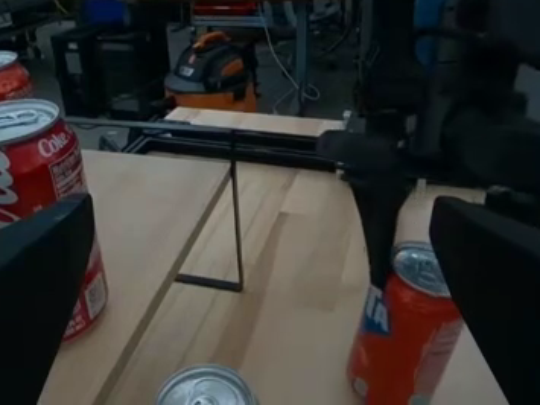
TCP to the Fanta can at (400, 337) along tool axis ... 17.5 cm.
Aim at the Fanta can at (400, 337) image vertical direction ... Down.
side shift to align with the Fanta can at (400, 337) ... 11.3 cm to the right.
